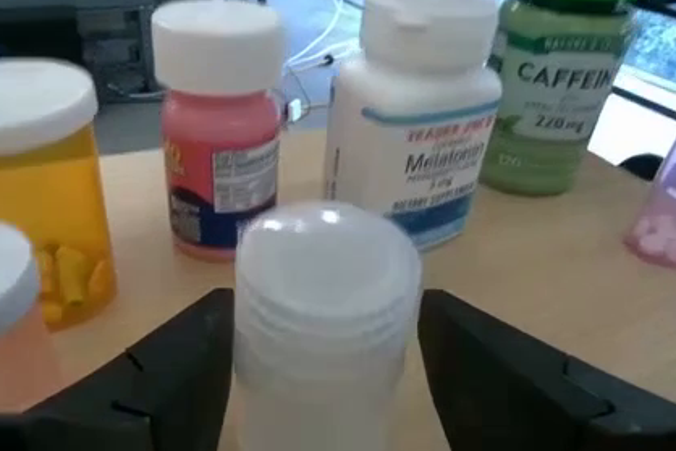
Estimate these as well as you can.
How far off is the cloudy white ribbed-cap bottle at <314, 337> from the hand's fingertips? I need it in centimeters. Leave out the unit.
1.2
